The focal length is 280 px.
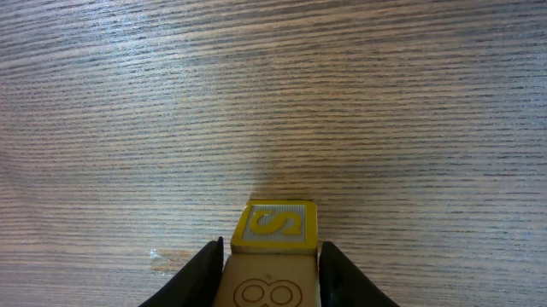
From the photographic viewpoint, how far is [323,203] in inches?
4.65

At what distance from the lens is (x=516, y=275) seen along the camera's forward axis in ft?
0.389

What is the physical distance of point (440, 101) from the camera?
0.319ft

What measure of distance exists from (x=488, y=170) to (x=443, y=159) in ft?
0.057

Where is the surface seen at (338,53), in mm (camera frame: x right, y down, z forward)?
(24, -35, 96)

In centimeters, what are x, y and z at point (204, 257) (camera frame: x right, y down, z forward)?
(-1.9, 3.0, 7.8)

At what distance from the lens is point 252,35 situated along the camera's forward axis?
9.7 cm

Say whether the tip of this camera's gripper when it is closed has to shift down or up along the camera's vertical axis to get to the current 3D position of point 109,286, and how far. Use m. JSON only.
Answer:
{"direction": "down", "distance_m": 0.041}

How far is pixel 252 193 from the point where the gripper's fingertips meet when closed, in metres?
0.032

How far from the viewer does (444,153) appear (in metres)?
0.103

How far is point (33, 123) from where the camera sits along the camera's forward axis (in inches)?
4.83

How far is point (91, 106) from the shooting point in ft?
0.380

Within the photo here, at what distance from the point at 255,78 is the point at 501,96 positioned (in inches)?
3.37

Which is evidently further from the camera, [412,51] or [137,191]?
[137,191]

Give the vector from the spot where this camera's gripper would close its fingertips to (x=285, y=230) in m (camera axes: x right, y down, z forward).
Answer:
(0.005, -0.007, 0.004)

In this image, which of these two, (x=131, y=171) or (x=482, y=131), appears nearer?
(x=482, y=131)

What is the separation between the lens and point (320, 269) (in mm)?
90

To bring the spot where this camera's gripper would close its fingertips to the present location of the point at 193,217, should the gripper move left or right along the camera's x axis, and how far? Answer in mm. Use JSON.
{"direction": "left", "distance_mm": 36}

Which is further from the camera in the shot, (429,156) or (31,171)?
(31,171)

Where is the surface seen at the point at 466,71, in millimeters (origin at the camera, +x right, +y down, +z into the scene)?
(66, -27, 92)

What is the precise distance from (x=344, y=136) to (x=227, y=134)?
0.150 ft

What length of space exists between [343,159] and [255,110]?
39 mm

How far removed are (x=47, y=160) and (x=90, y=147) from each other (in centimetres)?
2.6

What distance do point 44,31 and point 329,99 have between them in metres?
0.113

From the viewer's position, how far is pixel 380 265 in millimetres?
126
